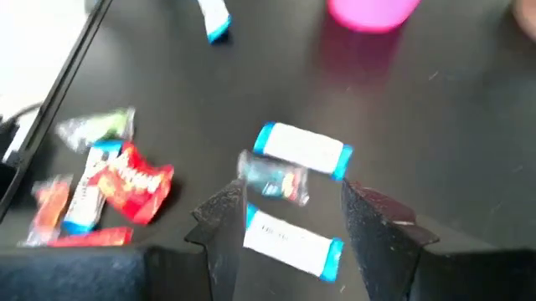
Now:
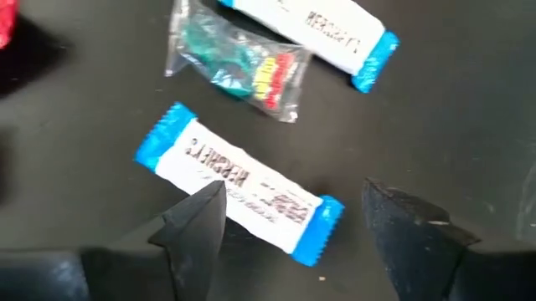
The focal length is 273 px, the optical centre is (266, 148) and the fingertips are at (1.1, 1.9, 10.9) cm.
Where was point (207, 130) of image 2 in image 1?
[266, 216]
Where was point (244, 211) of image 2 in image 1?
[292, 255]
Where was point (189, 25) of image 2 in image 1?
[248, 166]
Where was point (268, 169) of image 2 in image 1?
[299, 229]
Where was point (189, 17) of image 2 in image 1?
[247, 162]
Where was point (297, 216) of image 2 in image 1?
[320, 252]
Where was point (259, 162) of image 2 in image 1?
[294, 226]
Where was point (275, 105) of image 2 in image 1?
[296, 196]
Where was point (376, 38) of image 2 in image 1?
[339, 151]
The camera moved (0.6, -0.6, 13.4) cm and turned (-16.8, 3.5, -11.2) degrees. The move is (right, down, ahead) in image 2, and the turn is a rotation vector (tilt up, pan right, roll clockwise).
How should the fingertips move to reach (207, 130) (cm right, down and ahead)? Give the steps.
Match in image 1: (266, 216)
Lens distortion: small
Without the rotation = (266, 216) rotated by (16.8, -3.5, 11.2) degrees = (244, 132)
Parallax in x = 244 - 207 = 37 px
Pixels from centre = 244 - 266 = -22 px
Depth = (focal length × move right - pixels from centre × move ahead) / parallax = (273 × 0.6 - (-22) × 13.4) / 37 = (163.8 - (-294.8)) / 37 = 458.6 / 37 = 12.4 cm
Right of the camera = (x - centre x) × depth / focal length = (207 - 266) × 12.4 / 273 = -2.7 cm
Down from the camera = (y - centre y) × depth / focal length = (130 - 148) × 12.4 / 273 = -0.8 cm
Offset = (right, down, depth) - fingertips = (-2.7, -0.8, 12.4) - (1.1, 1.9, 10.9) = (-3.8, -2.7, 1.5) cm
Is that point where the fingertips would close? no
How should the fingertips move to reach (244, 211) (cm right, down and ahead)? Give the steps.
Match in image 1: (292, 255)
Lens distortion: small
Without the rotation = (292, 255) rotated by (16.8, -3.5, 11.2) degrees = (262, 171)
Parallax in y = 171 - 211 = -40 px
Pixels from centre = 171 - 148 = 23 px
Depth = (focal length × move down - pixels from centre × move ahead) / parallax = (273 × (-0.6) - 23 × 13.4) / (-40) = (-163.8 - 308.2) / (-40) = -472 / (-40) = 11.8 cm
Right of the camera = (x - centre x) × depth / focal length = (244 - 266) × 11.8 / 273 = -1.0 cm
Down from the camera = (y - centre y) × depth / focal length = (211 - 148) × 11.8 / 273 = 2.7 cm
Offset = (right, down, depth) - fingertips = (-1.0, 2.7, 11.8) - (1.1, 1.9, 10.9) = (-2.1, 0.8, 0.9) cm
Is that point where the fingertips would close? maybe
